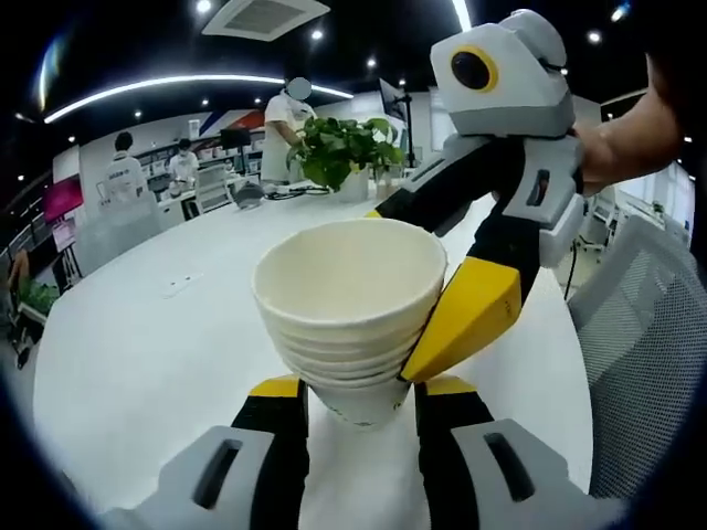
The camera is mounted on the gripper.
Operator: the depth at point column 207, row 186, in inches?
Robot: Close to 91 inches.
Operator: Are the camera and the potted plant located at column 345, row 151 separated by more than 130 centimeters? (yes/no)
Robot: No.
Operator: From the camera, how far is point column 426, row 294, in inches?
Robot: 3 inches or so.
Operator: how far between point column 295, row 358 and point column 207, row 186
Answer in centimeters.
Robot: Roughly 307 centimeters in a straight line.
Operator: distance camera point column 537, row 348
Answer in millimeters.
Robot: It's roughly 183 millimeters from the lens.
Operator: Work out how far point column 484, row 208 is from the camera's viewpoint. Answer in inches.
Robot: Around 26 inches.
